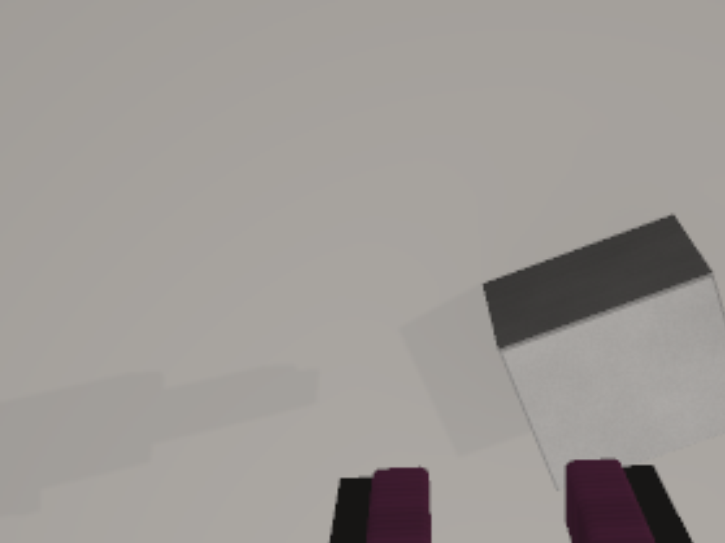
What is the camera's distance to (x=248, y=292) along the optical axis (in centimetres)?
24.7

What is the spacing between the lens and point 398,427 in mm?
266

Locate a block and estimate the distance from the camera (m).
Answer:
[619, 349], 0.219 m

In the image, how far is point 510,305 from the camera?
232 mm

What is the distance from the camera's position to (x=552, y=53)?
21.9cm

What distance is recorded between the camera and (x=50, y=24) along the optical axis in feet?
0.71

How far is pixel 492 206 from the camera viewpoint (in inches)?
9.32

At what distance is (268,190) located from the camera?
0.23 metres

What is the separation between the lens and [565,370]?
0.22m
